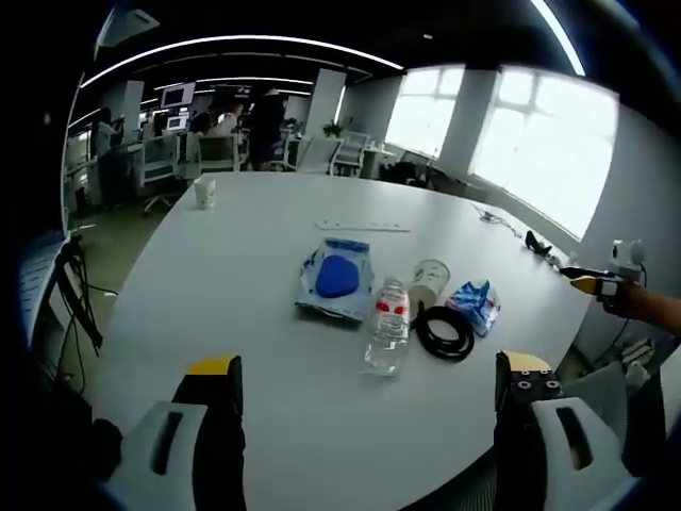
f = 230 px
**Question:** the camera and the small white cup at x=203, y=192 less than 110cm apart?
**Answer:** yes

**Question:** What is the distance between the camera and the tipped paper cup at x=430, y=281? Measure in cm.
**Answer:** 38.0

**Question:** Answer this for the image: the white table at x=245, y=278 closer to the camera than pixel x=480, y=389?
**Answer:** no

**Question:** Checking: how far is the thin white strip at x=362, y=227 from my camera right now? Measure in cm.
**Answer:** 63.3

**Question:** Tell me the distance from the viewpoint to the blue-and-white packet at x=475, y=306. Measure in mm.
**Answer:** 386

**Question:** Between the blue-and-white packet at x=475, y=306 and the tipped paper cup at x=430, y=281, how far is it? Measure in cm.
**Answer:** 10.9

